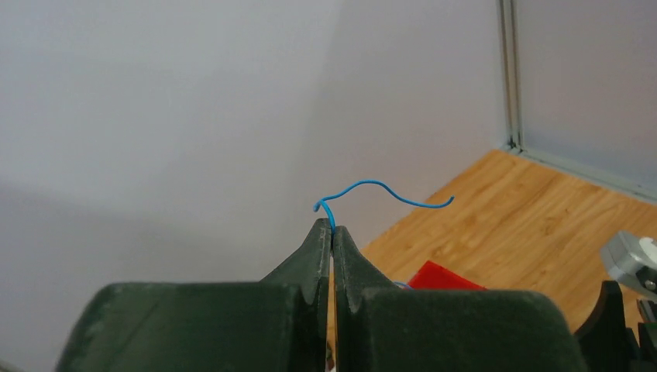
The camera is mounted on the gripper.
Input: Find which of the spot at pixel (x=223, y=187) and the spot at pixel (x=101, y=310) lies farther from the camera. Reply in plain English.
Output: In this photo, of the spot at pixel (x=223, y=187) and the spot at pixel (x=101, y=310), the more distant one is the spot at pixel (x=223, y=187).
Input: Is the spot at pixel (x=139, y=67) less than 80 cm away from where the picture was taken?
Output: yes
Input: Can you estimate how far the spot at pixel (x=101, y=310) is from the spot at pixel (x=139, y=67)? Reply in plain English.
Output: The Euclidean distance from the spot at pixel (x=139, y=67) to the spot at pixel (x=101, y=310) measures 55.3 cm.
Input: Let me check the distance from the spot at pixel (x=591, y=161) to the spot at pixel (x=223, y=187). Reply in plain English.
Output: The direct distance between the spot at pixel (x=591, y=161) and the spot at pixel (x=223, y=187) works out to 85.8 cm.
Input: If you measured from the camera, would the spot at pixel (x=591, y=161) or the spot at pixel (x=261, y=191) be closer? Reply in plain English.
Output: Of the spot at pixel (x=591, y=161) and the spot at pixel (x=261, y=191), the one in front from the camera's view is the spot at pixel (x=261, y=191).
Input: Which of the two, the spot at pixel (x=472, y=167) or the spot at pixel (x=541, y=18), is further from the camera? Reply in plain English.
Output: Of the spot at pixel (x=472, y=167) and the spot at pixel (x=541, y=18), the one with the larger depth is the spot at pixel (x=472, y=167).
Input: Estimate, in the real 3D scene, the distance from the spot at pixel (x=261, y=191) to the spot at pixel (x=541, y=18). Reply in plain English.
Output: The Euclidean distance from the spot at pixel (x=261, y=191) to the spot at pixel (x=541, y=18) measures 70.3 cm.
